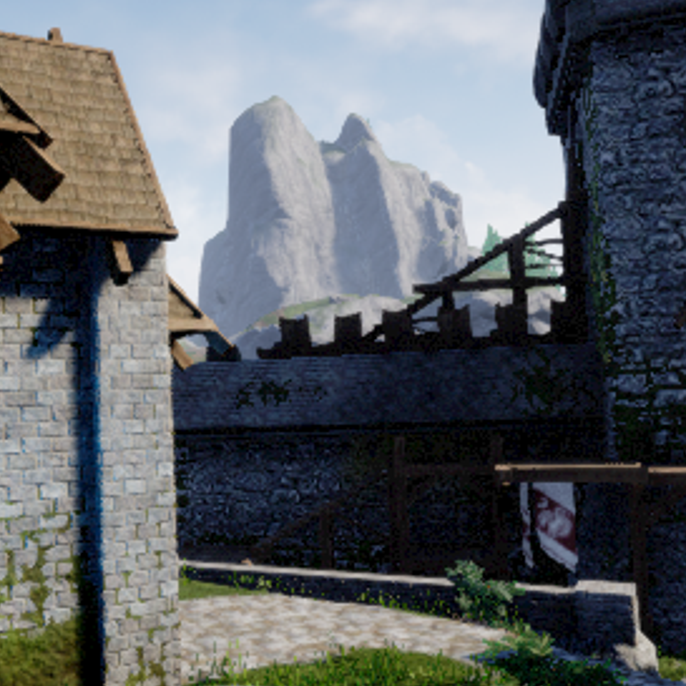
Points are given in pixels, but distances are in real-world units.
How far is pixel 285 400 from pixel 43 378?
21518 millimetres

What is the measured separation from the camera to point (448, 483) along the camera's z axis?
100 ft

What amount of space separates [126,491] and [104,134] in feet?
15.7

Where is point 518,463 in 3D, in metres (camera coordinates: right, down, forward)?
(5.41, 3.97, 27.34)

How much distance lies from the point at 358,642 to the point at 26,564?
19.0ft

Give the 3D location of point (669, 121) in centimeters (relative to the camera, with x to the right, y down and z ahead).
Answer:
(1006, -699, 2821)

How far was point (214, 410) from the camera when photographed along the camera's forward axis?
30.8 meters

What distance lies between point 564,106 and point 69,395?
3015cm

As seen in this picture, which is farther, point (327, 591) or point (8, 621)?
point (327, 591)

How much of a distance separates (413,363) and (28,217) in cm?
2251

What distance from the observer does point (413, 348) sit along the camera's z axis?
31.4 m

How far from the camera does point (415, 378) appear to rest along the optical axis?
3042 cm

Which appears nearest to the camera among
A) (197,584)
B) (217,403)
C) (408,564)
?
(197,584)

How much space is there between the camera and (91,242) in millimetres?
9627

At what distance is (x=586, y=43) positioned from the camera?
1141 inches

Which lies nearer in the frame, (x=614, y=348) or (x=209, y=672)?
(x=209, y=672)

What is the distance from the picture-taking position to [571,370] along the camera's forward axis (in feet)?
98.8

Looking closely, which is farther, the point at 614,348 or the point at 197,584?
the point at 614,348

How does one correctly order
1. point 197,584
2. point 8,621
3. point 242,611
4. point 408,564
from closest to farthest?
1. point 8,621
2. point 242,611
3. point 197,584
4. point 408,564

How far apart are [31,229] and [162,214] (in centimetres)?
175

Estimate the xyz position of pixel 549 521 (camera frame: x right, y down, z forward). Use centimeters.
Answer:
(588, 539, 2533)

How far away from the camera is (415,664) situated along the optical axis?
38.1 ft

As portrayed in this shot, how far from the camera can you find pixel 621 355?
91.6ft
